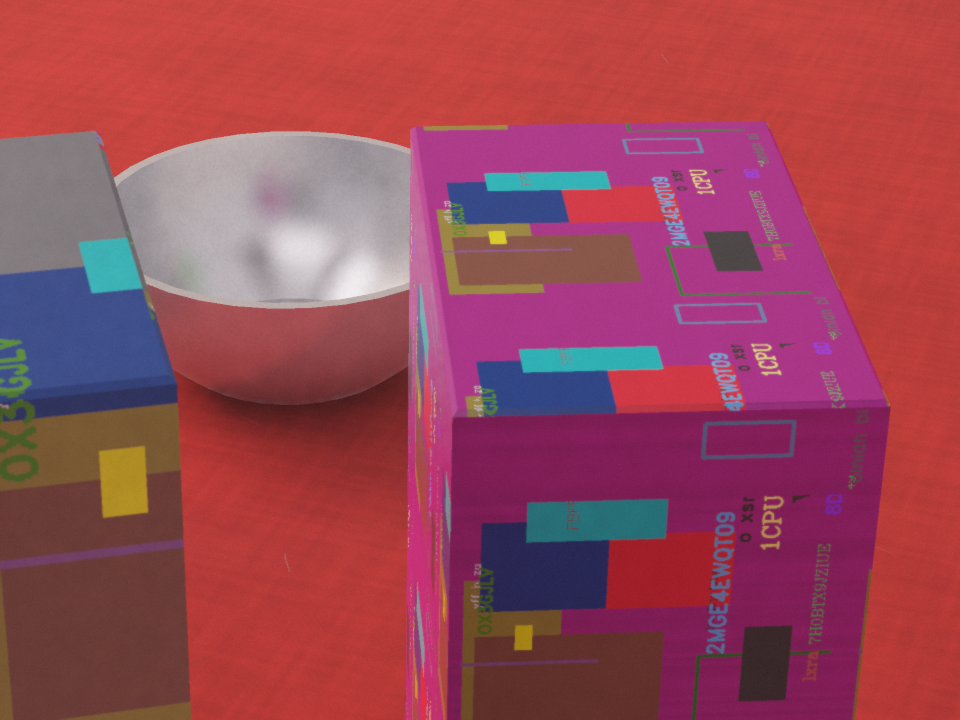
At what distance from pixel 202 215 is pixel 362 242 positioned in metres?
0.046

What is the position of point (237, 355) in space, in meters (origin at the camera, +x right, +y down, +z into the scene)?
(-0.061, -0.001, 0.657)

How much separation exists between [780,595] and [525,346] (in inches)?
2.10

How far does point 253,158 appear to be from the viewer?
735 mm

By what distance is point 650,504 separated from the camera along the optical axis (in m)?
0.378

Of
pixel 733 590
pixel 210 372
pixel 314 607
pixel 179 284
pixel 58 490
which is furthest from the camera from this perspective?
pixel 179 284

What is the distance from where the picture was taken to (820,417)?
37.3 centimetres

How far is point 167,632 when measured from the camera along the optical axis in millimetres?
307

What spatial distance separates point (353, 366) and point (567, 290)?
269 mm

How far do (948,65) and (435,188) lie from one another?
51.0 centimetres

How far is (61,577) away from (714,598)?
12.1 centimetres

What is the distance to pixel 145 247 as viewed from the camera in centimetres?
71.6

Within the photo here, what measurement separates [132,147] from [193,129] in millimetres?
23

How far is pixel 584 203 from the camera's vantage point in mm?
427

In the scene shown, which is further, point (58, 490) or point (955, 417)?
point (955, 417)

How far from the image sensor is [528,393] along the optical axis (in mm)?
372

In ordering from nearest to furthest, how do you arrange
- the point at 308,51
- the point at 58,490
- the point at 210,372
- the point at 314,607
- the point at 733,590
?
the point at 58,490, the point at 733,590, the point at 314,607, the point at 210,372, the point at 308,51

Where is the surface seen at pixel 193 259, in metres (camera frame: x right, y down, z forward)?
(-0.080, -0.028, 0.729)

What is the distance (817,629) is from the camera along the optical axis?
0.391m

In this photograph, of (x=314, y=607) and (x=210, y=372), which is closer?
(x=314, y=607)

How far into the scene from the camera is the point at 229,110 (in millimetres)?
859

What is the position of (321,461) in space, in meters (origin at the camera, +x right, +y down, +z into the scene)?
(-0.041, 0.026, 0.669)
